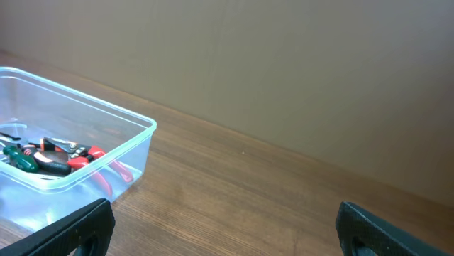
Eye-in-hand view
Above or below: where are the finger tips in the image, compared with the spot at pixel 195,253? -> above
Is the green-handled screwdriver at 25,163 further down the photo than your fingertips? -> no
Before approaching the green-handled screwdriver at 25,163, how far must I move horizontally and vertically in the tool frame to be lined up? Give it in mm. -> left: 281 millimeters, down: 109 millimeters
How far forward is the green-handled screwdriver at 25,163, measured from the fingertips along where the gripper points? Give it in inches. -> 7.7 inches
